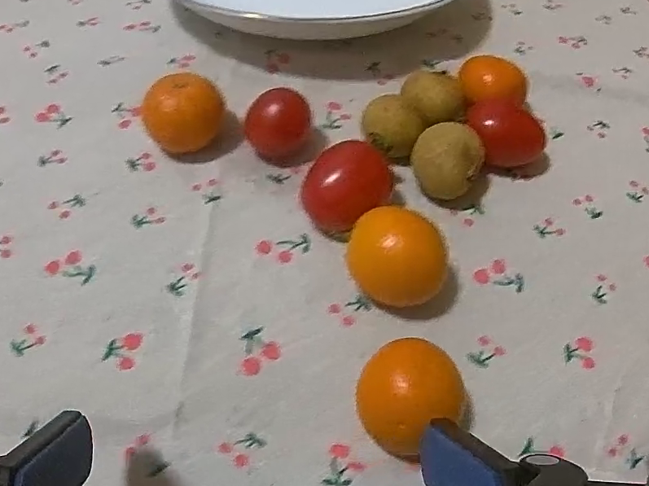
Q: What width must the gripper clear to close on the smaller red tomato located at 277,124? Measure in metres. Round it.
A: 0.03 m
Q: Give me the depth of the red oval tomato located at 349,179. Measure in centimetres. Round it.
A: 21 cm
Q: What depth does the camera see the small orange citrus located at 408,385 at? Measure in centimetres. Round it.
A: 16 cm
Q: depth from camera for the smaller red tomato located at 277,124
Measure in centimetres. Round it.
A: 23 cm
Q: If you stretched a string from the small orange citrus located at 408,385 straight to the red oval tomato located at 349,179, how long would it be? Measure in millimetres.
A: 82 mm
